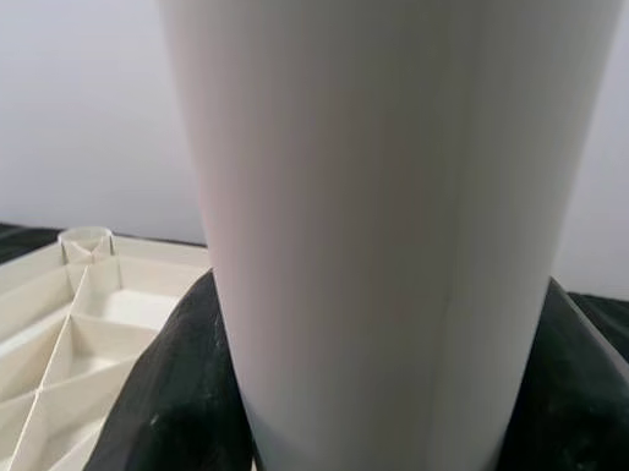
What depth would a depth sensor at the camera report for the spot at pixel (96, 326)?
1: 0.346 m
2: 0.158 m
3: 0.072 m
1
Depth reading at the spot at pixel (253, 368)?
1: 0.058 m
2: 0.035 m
1
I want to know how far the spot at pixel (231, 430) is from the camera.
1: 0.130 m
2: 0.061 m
2
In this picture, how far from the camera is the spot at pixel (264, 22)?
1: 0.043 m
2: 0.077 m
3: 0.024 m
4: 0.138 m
1
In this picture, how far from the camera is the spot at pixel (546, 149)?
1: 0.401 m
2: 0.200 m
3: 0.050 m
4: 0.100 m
3
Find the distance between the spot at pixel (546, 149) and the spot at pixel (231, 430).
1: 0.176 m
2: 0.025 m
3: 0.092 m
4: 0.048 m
4
